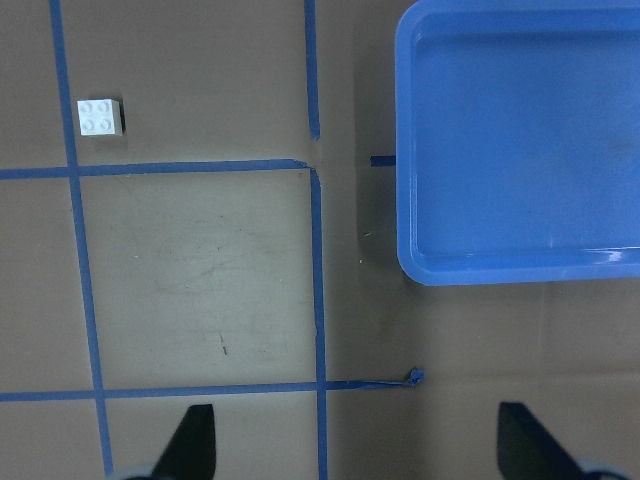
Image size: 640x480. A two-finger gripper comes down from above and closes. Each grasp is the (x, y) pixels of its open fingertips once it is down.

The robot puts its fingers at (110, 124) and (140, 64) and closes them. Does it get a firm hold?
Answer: No

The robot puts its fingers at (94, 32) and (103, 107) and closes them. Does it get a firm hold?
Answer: No

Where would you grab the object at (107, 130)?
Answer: [[75, 121], [131, 116]]

